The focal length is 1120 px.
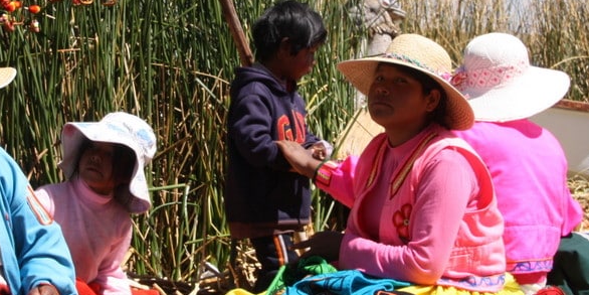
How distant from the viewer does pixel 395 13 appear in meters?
8.48

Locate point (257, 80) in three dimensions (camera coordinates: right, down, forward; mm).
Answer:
(-128, -235, 3907)

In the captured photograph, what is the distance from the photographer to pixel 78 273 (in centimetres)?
358

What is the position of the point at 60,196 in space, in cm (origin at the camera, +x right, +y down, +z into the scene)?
(-76, 16, 360)

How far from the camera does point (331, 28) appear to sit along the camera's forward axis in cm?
493

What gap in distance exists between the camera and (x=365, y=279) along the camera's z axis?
125 inches

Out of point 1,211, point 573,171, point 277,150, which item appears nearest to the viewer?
point 1,211

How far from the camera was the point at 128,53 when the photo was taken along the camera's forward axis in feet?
13.8

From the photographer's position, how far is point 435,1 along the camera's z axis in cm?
1004

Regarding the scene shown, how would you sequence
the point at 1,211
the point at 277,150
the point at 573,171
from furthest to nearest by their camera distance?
the point at 573,171, the point at 277,150, the point at 1,211

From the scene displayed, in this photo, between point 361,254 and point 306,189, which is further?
point 306,189

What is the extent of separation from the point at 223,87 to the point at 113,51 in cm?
57

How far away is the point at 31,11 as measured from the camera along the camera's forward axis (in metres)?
3.75

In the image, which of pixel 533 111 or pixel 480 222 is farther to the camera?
pixel 533 111

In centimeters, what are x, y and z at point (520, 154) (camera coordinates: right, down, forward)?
(74, 2, 376)

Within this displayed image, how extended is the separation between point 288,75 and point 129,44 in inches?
25.9

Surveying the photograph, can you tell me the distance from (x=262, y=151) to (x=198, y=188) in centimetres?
70

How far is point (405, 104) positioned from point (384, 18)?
4.96 m

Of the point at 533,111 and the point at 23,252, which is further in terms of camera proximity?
the point at 533,111

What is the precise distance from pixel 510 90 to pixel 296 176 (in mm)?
806

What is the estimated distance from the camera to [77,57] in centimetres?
407

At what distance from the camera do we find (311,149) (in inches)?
156

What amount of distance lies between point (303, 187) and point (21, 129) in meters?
1.03
